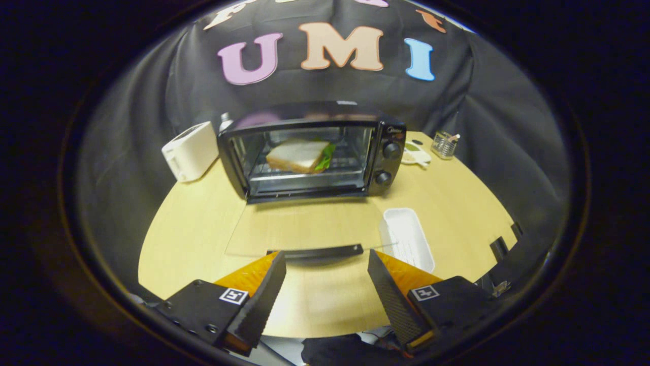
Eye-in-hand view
**In terms of distance to the camera, which is greater: the spot at (224, 103) or the oven @ (313, 150)?**
The spot at (224, 103) is the farther one.

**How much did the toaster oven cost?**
The photo can't show what the toaster oven cost.

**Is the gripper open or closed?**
The gripper is open, with a wide gap between its two fingers.

**From the spot at (428, 199), how far is the spot at (224, 103)? No need to be exact.**
Estimated: 89 cm.

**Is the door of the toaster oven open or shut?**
Open, folded down

**How far do you reckon the spot at (258, 238) is from the oven @ (313, 150)? No need to be exact.**
roughly 23 cm

**Is the spot at (258, 238) nearer to the point the photo was taken from than the spot at (293, 217)? Write 1 for yes and 0 for no.**
1

